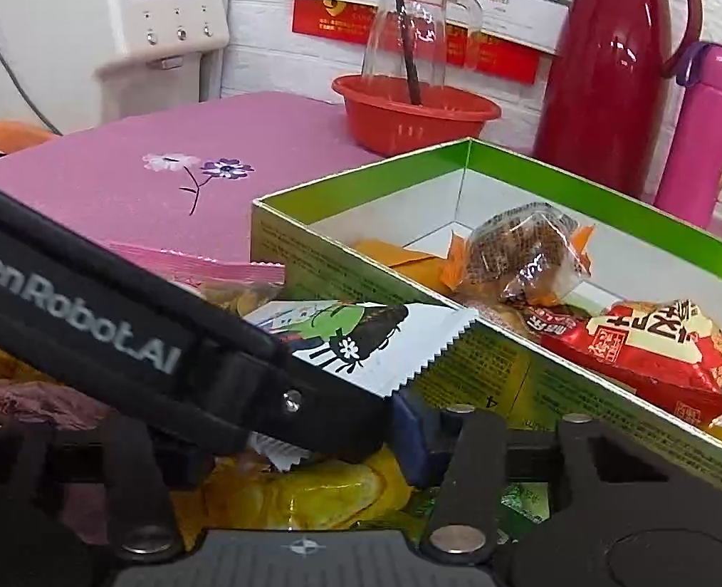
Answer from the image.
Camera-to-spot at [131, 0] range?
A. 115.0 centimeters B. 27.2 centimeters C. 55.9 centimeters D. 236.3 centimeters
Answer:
C
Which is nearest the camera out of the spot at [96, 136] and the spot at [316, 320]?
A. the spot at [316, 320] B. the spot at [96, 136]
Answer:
A
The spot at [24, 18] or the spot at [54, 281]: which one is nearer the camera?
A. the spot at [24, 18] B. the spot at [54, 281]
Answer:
B
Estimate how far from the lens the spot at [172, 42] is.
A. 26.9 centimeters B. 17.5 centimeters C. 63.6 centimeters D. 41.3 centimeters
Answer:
C
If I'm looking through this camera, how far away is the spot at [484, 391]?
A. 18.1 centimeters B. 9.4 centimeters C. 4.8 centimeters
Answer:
A
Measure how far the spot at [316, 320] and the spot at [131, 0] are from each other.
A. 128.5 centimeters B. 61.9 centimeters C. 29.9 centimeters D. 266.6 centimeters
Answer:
B
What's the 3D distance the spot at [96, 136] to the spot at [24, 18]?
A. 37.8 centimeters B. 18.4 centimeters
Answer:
A
